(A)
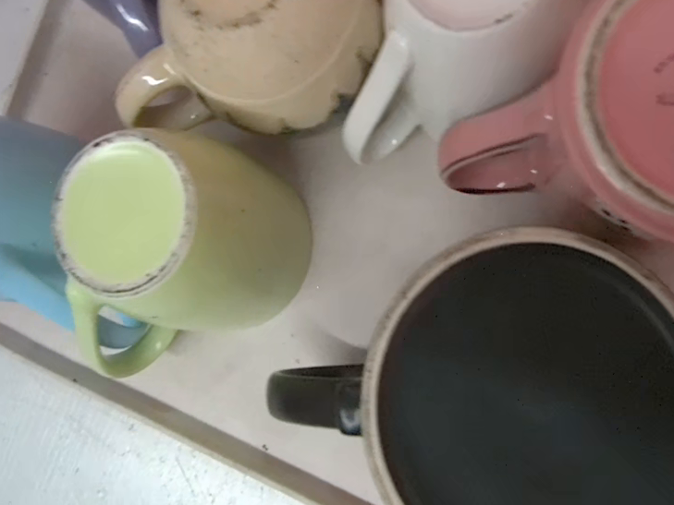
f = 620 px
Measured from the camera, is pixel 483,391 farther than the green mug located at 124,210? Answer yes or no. no
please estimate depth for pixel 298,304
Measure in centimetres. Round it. 32 cm
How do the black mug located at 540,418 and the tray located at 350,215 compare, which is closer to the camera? the black mug
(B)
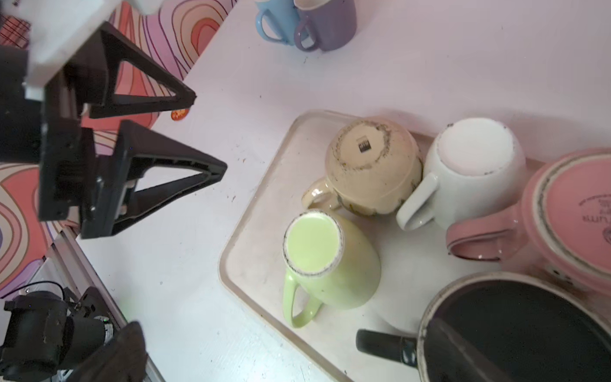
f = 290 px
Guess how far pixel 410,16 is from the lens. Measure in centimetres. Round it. 46 cm
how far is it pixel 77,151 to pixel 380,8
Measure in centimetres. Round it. 51 cm
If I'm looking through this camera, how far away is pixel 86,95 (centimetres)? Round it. 15 cm
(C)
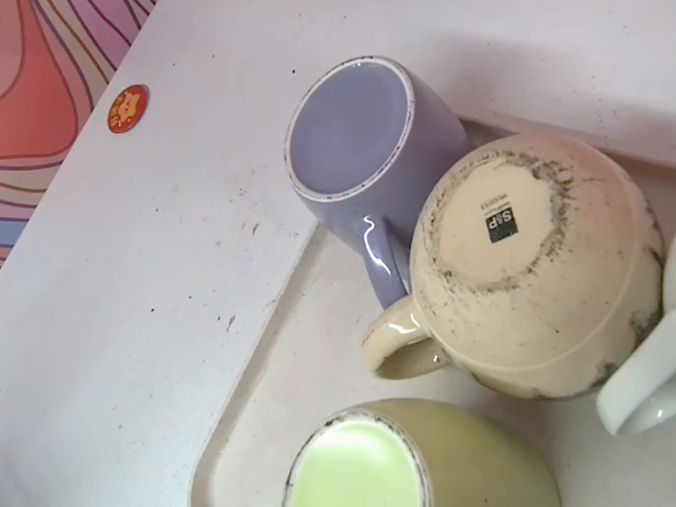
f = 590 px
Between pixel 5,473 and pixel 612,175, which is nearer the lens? pixel 612,175
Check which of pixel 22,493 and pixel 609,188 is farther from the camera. pixel 22,493
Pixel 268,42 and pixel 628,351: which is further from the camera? pixel 268,42
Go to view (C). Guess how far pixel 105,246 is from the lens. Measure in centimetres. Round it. 52 cm
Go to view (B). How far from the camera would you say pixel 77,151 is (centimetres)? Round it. 12 cm
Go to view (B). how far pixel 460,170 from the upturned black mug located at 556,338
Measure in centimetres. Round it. 11 cm
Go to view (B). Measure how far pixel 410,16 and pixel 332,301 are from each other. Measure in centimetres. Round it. 42 cm
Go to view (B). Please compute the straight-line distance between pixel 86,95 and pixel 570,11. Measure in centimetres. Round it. 51 cm
